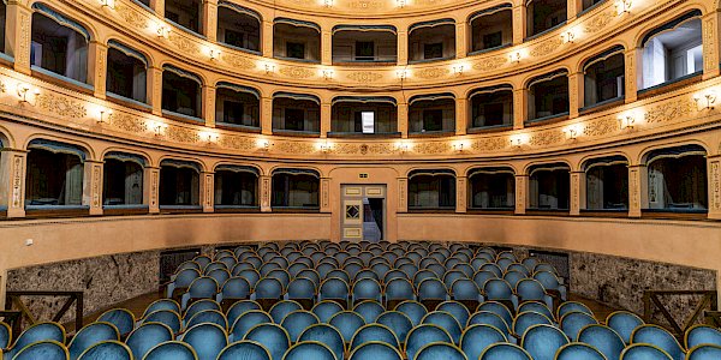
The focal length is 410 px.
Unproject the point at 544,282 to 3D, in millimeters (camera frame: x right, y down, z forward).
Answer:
(4577, 2549, 10227)

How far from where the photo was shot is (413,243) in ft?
53.7

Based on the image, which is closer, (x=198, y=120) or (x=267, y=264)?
(x=267, y=264)

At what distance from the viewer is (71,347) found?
566 centimetres

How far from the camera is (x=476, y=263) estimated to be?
12023 mm

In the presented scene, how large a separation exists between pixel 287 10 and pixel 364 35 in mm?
4205

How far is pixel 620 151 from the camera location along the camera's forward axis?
1234 cm

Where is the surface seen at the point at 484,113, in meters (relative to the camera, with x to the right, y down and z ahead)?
(6.05, -3.24, 20.05)

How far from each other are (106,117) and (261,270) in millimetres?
6387

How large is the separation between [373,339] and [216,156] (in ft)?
42.5

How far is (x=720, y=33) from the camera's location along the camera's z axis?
377 inches

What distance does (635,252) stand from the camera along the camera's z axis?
11.2 m

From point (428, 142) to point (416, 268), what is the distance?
8872mm

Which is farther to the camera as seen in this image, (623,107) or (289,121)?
(289,121)

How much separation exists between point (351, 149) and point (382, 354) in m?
14.7

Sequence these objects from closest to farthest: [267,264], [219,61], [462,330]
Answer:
[462,330]
[267,264]
[219,61]

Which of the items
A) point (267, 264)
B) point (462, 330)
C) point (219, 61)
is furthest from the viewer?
point (219, 61)

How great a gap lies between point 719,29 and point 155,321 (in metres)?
13.3

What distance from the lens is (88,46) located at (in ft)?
38.8

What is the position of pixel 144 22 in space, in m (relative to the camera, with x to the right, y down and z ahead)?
(-7.10, -5.20, 13.56)

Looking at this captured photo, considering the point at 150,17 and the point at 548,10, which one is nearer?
the point at 150,17

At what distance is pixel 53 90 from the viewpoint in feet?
33.0

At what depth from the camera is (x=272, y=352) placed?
5684 mm
